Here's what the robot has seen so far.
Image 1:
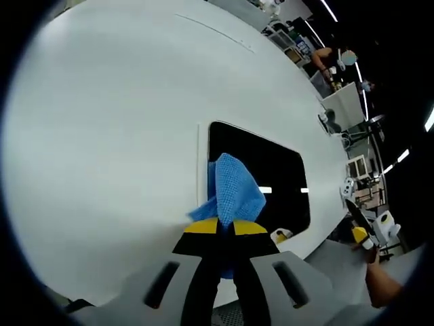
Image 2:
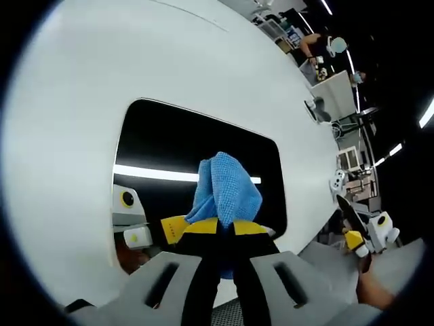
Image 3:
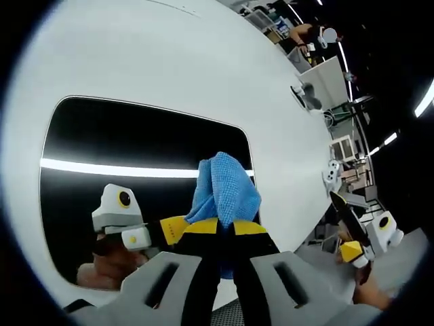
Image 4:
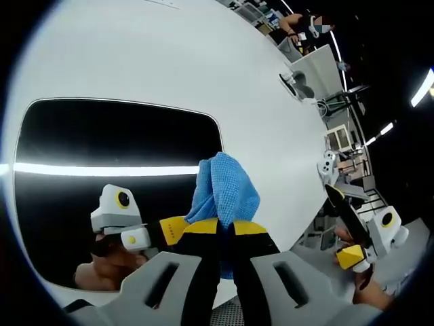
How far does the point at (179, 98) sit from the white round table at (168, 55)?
It comes to 8.2 cm.
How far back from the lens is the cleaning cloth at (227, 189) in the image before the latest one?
That's 12.6 cm.
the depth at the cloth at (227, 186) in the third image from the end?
Approximately 12.7 cm.
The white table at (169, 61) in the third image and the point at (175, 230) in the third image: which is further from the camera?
The white table at (169, 61) in the third image, by depth.
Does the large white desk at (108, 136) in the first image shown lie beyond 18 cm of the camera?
no
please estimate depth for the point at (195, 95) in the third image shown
I'd estimate 16.4 cm.
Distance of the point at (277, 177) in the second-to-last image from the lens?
It's about 23.2 cm away.
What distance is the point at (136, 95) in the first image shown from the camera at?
The point at (136, 95) in the first image shown sits about 12.8 cm away.
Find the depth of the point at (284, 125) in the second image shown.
About 30.4 cm.
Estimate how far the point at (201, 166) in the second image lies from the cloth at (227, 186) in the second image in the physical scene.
They're about 3.4 cm apart.
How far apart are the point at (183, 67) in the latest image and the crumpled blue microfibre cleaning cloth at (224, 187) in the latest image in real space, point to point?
Somewhere around 16.7 cm.
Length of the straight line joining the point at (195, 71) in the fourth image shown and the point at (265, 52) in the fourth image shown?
~52.0 cm
